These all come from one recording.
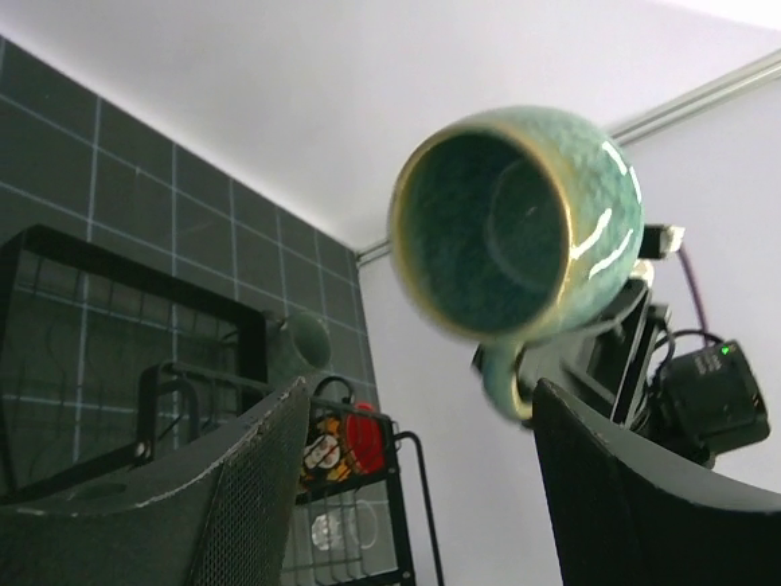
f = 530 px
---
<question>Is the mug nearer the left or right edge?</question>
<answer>right</answer>
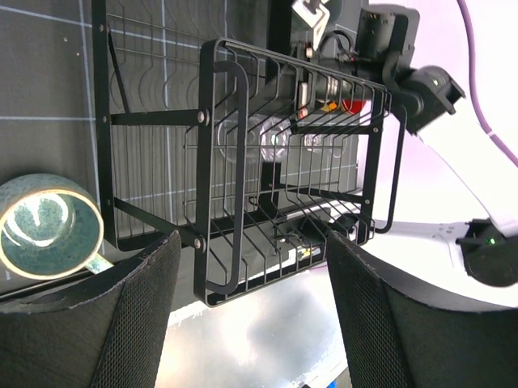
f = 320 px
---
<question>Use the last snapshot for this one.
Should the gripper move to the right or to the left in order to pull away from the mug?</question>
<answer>right</answer>
